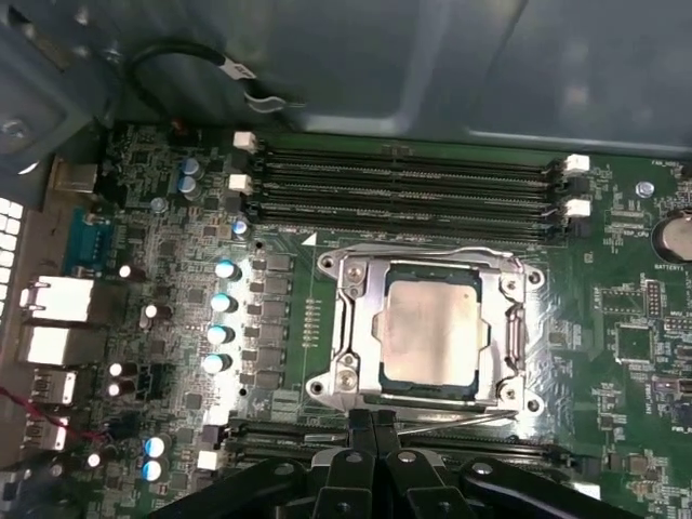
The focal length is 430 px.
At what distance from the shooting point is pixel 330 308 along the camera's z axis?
0.19 metres

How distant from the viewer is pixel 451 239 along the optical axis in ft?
0.64

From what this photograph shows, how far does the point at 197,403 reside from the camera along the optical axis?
0.609 feet

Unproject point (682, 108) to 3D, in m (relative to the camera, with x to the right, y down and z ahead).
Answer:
(0.134, -0.061, 0.167)

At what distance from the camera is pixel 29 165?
6.27 inches

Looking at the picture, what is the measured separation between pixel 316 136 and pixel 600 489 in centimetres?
20.0

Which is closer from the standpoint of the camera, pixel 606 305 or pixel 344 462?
pixel 344 462

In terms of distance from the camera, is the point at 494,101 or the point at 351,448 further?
the point at 494,101

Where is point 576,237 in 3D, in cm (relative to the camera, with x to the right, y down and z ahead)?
(9.9, -1.1, 18.1)

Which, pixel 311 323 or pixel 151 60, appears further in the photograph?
pixel 311 323

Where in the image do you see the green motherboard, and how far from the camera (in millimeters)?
[622, 325], 191 millimeters

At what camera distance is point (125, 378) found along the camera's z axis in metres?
0.18

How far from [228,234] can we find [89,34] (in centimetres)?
9.0

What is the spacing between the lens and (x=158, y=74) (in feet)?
0.55

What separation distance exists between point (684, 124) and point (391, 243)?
0.434ft

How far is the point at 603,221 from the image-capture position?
0.651 feet

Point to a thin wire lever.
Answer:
(461, 423)

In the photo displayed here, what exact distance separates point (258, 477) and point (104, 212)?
15.5 centimetres

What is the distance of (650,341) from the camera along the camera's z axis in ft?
0.62
